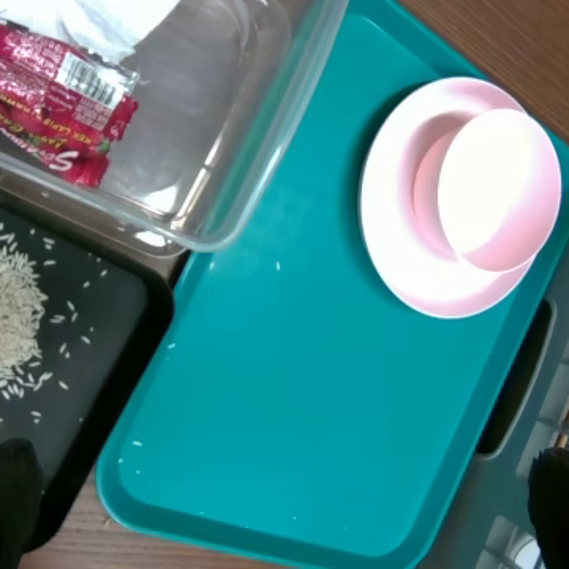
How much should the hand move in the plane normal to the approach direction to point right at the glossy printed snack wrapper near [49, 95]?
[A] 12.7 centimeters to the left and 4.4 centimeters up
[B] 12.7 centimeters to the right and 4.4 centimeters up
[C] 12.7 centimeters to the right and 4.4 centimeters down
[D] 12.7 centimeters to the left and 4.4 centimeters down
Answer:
A
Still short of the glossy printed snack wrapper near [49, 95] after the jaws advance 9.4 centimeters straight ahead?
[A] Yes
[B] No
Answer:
A
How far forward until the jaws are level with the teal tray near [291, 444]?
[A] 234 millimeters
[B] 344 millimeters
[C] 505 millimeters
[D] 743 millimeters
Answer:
A
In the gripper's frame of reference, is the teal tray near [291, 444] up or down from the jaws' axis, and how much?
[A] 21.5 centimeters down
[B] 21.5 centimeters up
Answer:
A
